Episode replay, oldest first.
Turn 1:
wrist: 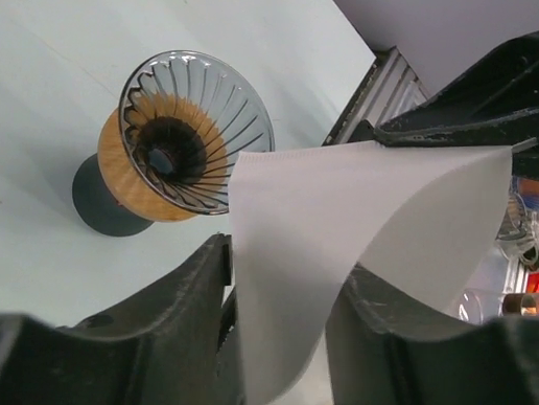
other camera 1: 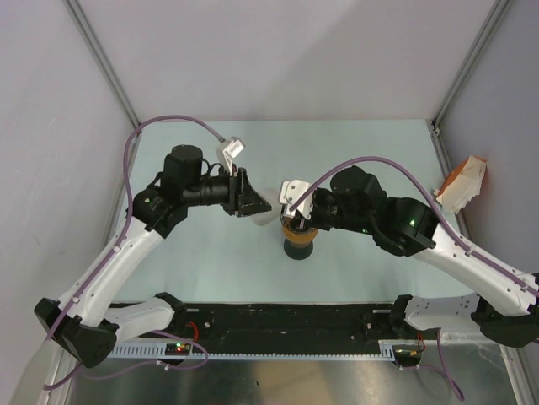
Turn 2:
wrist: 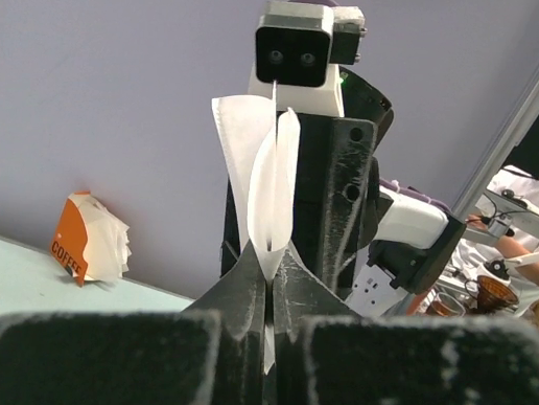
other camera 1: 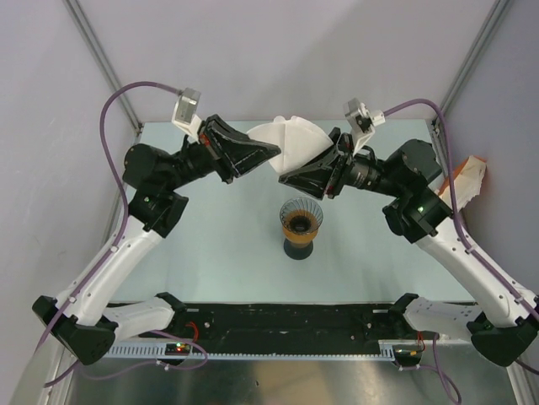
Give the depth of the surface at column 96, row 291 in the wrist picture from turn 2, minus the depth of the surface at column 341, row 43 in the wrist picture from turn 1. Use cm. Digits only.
10.8
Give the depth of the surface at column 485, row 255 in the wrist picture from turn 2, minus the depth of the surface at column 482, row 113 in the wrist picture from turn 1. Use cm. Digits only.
125.5
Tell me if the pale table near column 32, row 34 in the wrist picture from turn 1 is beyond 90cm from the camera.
nope
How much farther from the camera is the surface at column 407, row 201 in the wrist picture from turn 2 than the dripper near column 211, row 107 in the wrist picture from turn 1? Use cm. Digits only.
15.1
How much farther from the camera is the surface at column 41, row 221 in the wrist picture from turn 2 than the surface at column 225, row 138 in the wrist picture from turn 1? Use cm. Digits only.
56.1
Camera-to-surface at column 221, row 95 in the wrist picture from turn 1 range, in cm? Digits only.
29.7
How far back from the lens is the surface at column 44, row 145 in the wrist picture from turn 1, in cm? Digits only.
39.2
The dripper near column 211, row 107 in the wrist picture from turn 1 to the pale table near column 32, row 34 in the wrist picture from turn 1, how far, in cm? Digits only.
23.8
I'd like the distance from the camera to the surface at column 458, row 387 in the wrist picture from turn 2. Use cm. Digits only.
3.1
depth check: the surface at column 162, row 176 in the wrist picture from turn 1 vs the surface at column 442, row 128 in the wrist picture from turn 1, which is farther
surface at column 162, row 176 in the wrist picture from turn 1
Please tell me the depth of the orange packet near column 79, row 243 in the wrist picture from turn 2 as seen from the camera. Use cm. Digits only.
80.2
